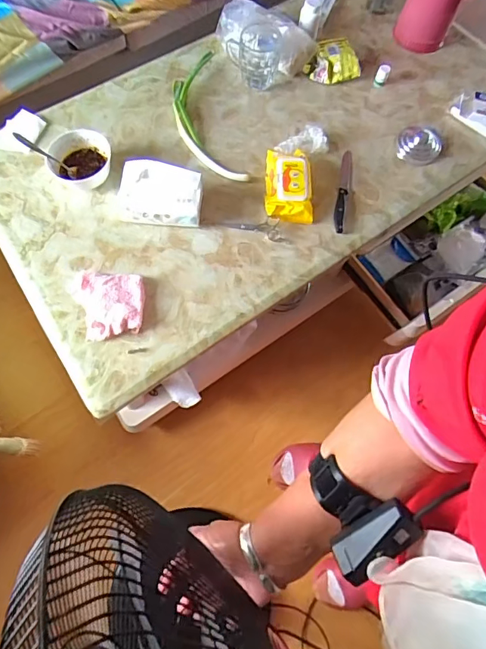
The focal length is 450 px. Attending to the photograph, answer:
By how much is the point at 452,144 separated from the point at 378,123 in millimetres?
177

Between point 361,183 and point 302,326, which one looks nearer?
point 361,183

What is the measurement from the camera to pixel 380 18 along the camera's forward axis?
111.5cm

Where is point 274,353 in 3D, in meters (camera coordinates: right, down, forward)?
(0.085, 0.073, 1.251)

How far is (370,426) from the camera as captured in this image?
0.393 m

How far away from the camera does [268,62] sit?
0.936m

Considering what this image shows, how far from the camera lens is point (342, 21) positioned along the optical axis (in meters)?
1.164

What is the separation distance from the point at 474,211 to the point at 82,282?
3.507 ft

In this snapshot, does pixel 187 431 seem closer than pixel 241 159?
No

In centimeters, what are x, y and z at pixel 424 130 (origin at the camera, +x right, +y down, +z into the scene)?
(40.8, -43.7, 97.7)

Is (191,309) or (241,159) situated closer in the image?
(191,309)

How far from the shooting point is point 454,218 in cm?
122.1

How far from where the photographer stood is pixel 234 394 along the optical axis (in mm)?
1253

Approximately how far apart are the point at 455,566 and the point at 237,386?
0.948 m

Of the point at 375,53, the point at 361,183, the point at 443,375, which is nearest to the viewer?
the point at 443,375

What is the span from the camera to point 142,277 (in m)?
0.840

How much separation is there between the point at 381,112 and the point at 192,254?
1.880 ft

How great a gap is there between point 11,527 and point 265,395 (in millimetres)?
727

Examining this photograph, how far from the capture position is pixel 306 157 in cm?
92.9

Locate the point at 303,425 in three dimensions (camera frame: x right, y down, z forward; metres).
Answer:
(0.160, 0.264, 1.256)

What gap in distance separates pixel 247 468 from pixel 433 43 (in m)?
1.188

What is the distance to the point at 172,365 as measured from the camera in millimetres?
802

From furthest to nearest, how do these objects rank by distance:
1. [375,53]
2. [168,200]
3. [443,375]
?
1. [375,53]
2. [168,200]
3. [443,375]
